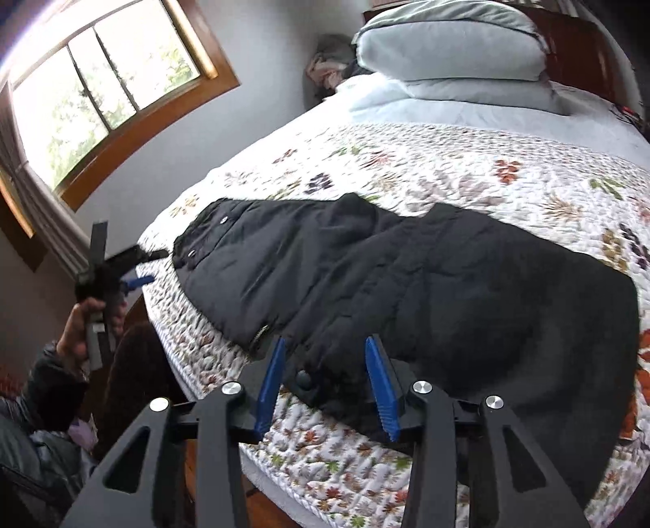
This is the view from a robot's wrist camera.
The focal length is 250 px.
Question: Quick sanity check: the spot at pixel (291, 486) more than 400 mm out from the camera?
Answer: No.

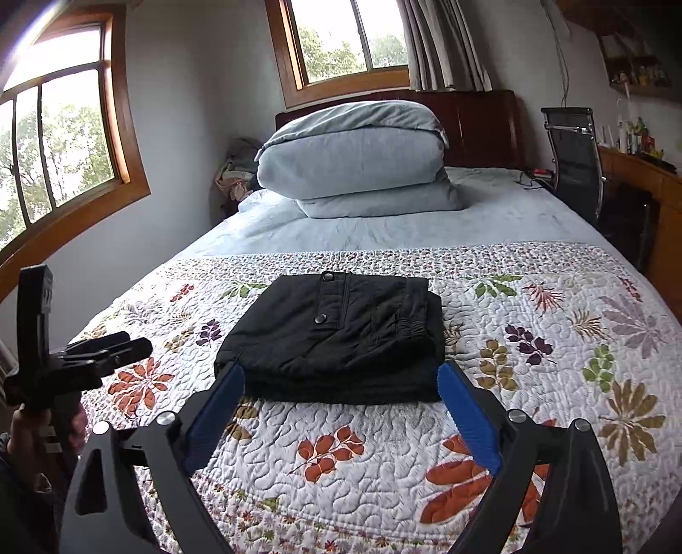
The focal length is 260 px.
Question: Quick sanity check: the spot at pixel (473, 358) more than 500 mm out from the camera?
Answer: No.

